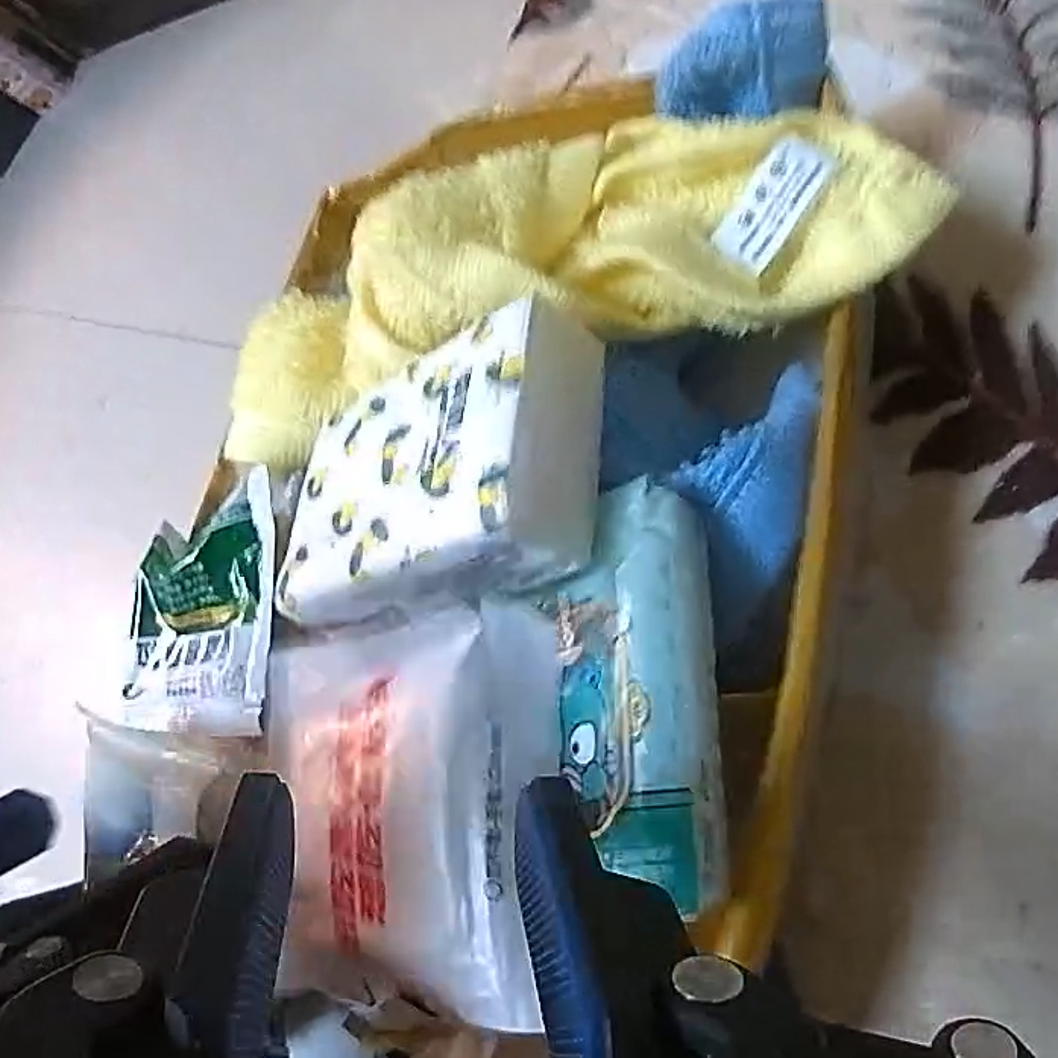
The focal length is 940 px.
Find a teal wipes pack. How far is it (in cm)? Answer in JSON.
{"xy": [639, 700], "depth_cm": 14.7}
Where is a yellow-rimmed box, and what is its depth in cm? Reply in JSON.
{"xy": [821, 503], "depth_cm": 15.4}
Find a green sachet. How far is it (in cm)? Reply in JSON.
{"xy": [199, 594], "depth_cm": 24.7}
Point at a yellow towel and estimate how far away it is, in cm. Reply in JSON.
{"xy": [563, 229], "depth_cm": 20.0}
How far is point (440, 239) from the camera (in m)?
0.194
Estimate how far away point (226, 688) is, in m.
0.230
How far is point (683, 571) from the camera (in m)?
0.154
